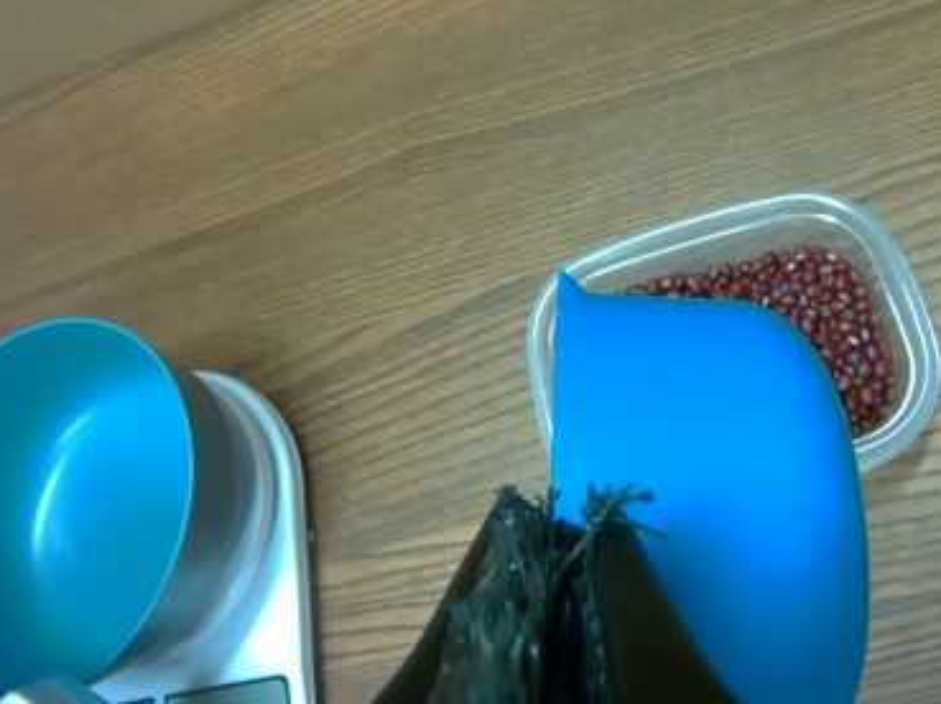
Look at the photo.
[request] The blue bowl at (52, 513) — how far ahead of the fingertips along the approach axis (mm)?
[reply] About 255 mm.
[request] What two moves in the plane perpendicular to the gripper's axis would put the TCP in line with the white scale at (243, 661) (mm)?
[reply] In the gripper frame, pointing the fingers straight at the white scale at (243, 661) calls for a shift of 163 mm to the left and 277 mm down.
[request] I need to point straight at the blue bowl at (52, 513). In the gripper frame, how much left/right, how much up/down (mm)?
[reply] Aligning the claw with the blue bowl at (52, 513) in the gripper's own frame takes 276 mm to the left and 235 mm down.
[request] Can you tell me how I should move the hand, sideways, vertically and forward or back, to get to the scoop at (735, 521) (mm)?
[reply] I'd say 16 mm to the right, 10 mm up and 6 mm back.
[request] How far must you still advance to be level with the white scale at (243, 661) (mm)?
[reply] About 202 mm.
